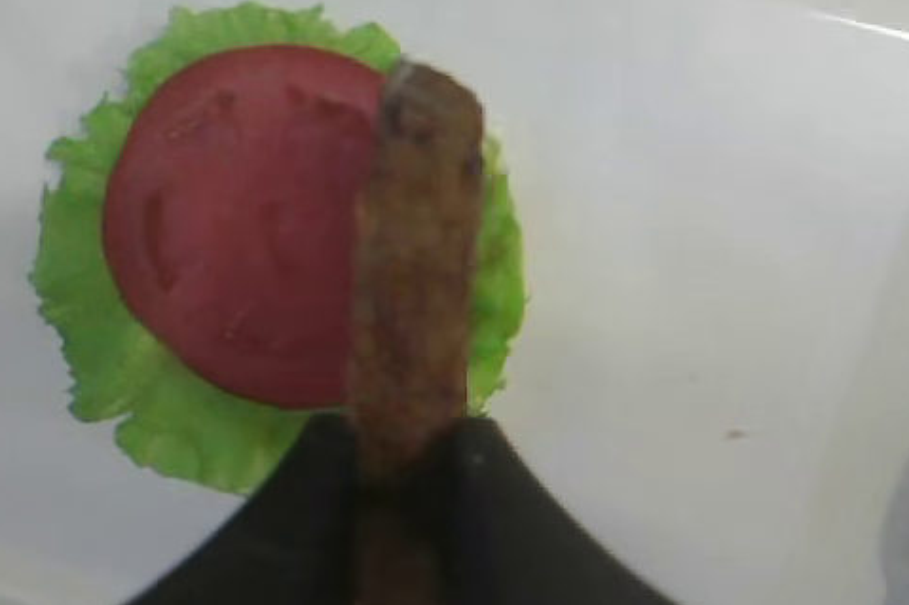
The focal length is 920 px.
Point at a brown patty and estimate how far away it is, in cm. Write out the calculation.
Pixel: (414, 277)
Edges: (351, 348), (467, 357)
Size in the image = √((467 - 351)² + (357 - 348)²) = 116 px
True size ≈ 1.4 cm
Distance = focal length · true size / size in the image = 920 · 1.4 / 116 = 11.1 cm
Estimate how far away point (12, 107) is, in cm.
24.8
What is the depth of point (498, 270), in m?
0.217
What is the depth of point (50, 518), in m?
0.262
